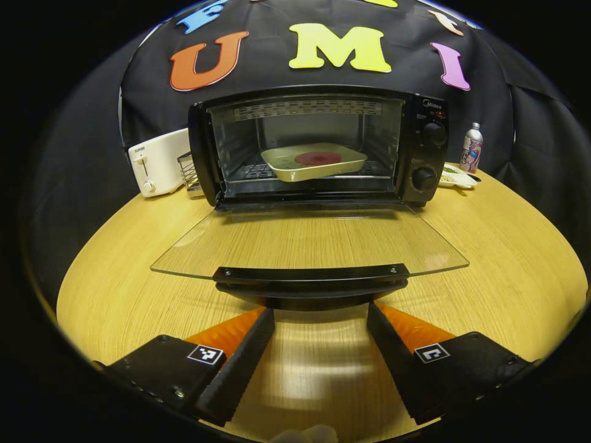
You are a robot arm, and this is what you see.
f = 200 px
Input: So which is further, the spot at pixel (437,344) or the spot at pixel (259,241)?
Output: the spot at pixel (259,241)
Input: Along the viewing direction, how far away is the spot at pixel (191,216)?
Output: 29.7 centimeters
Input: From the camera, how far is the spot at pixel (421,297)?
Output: 13.4 centimeters
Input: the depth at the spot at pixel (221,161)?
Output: 24.9 centimeters
